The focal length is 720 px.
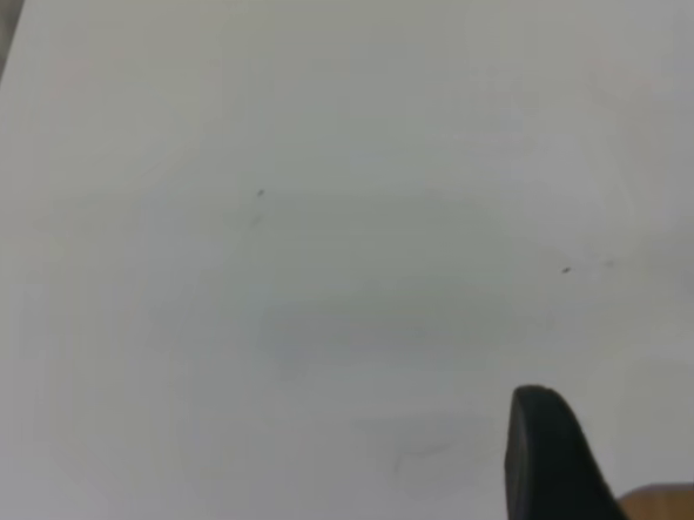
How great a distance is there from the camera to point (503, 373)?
43.4 cm

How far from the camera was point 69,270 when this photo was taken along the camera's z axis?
0.485 metres

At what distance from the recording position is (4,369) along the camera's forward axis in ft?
1.503

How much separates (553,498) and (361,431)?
0.343 metres

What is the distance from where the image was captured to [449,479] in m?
0.409

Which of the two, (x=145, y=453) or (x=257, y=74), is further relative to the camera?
(x=257, y=74)

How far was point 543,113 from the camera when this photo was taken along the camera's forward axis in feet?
1.689

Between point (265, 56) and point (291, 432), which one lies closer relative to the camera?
point (291, 432)

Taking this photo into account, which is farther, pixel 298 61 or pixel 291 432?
pixel 298 61

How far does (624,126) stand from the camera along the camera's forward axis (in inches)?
19.88

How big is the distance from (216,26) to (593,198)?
31.5 centimetres

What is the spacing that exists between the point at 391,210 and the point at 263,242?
0.293 feet

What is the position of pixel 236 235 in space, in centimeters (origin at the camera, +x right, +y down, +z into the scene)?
(-7.5, -1.7, 48.8)

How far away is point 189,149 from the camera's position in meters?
0.522

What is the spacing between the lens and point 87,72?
55.9 cm

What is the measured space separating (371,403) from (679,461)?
17.7 cm

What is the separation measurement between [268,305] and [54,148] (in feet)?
0.675

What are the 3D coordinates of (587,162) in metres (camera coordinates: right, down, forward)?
(0.165, -0.067, 0.494)

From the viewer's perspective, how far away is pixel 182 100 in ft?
1.777

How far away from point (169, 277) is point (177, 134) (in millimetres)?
115

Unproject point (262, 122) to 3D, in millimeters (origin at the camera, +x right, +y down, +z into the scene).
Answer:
(-62, -100, 528)
